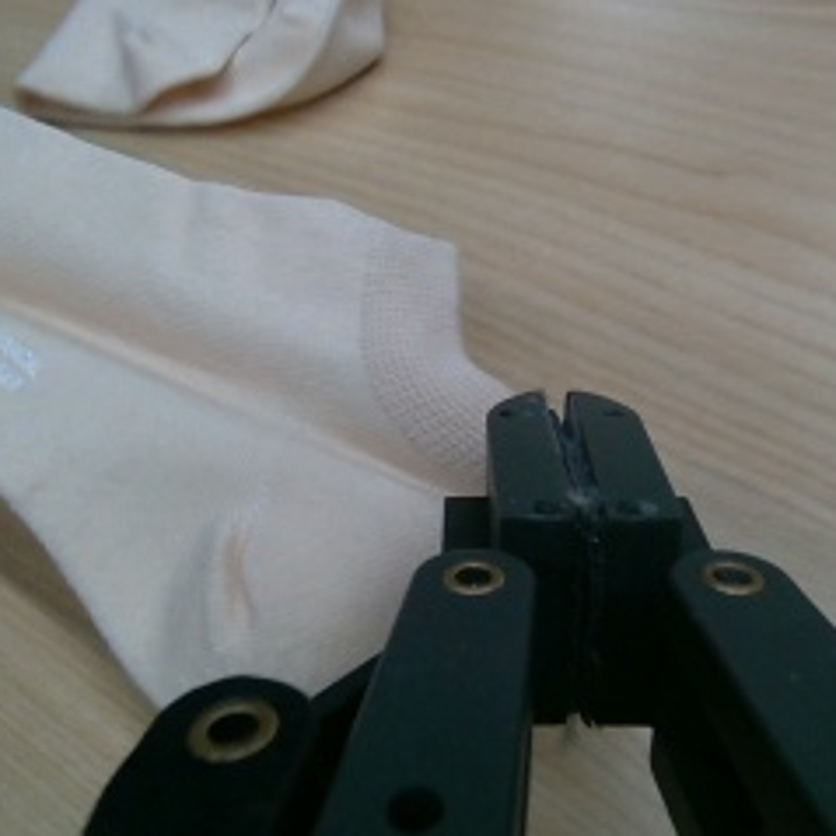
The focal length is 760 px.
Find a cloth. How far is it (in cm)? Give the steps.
Pixel: (155, 61)
Edge pixels: (36, 61), (376, 61)
Size in the image = 376 − 36 = 340 px
Real size ≈ 10.3 cm
Distance = focal length × real size / size in the image = 760 × 10.3 / 340 = 23.0 cm
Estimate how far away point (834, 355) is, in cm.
15.9
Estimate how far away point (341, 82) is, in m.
0.23
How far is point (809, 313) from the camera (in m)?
0.17
